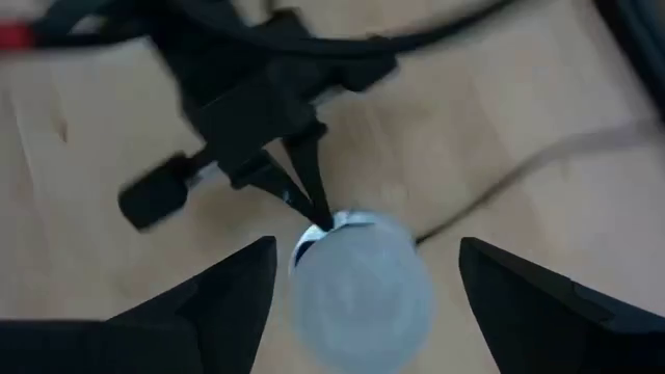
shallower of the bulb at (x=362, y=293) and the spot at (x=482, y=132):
bulb at (x=362, y=293)
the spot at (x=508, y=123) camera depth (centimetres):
28.8
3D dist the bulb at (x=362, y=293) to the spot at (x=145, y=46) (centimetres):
31.5
